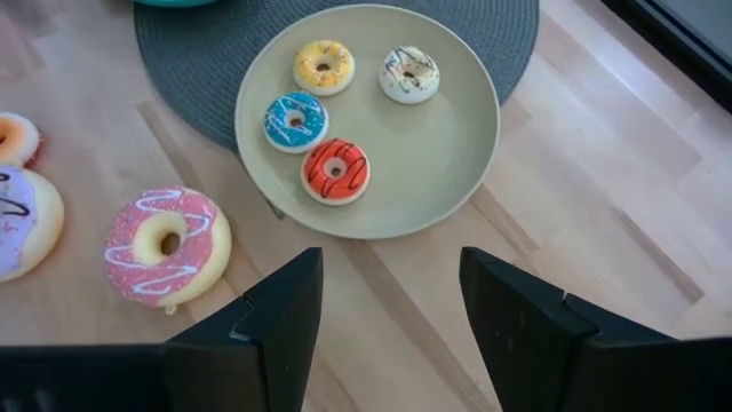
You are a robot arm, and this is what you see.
Is the blue donut at (x=293, y=136) sitting left or right of the beige plate at (x=428, y=142) in the photo?
Left
The blue donut at (x=293, y=136) narrower than 81 mm? (yes/no)
Yes
Is the 100 mm finger gap too small to fit the tiny orange-frosted donut at (x=336, y=172)? (yes/no)
No
Which 3D move takes the tiny orange-frosted donut at (x=336, y=172) to the beige plate at (x=428, y=142), stated as camera left/right, up/down and forward/back distances? Measure in millimeters.
Right: 71 mm / up: 26 mm / forward: 20 mm
